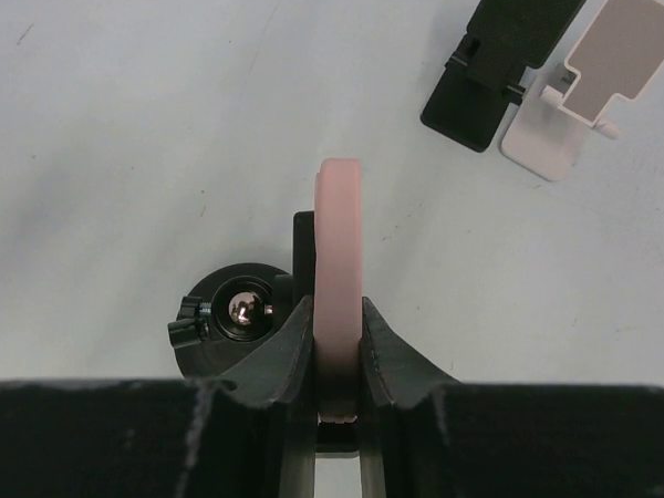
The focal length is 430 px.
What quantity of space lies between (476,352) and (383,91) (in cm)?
25.4

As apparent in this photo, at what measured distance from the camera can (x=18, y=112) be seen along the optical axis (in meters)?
0.381

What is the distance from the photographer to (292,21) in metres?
0.426

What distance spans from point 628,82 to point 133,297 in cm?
42.4

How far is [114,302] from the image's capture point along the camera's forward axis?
345 mm

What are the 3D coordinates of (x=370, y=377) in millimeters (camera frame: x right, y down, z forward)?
(7, 24, 80)

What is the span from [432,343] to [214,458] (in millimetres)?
334

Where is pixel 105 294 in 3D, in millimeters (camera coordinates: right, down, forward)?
(-181, 37, 346)

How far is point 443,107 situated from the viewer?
405mm

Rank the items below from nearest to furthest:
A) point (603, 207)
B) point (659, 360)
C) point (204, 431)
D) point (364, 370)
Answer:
point (204, 431), point (364, 370), point (659, 360), point (603, 207)

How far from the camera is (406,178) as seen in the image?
39.1cm

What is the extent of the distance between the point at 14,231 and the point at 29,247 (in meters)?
0.018

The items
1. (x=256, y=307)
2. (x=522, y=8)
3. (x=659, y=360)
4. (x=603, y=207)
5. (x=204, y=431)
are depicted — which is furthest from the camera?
(x=603, y=207)

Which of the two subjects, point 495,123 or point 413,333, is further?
point 495,123

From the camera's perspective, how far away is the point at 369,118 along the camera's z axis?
404mm

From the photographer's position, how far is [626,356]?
0.362 metres

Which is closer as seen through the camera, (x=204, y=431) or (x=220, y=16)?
(x=204, y=431)

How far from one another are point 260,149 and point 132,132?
4.47 inches

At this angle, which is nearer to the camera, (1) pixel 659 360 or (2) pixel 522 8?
(2) pixel 522 8

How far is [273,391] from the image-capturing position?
2.80 inches

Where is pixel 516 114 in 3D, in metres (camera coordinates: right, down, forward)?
(0.177, -0.129, 0.411)

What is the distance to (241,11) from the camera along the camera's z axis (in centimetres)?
42.5

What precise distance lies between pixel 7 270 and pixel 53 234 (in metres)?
0.044
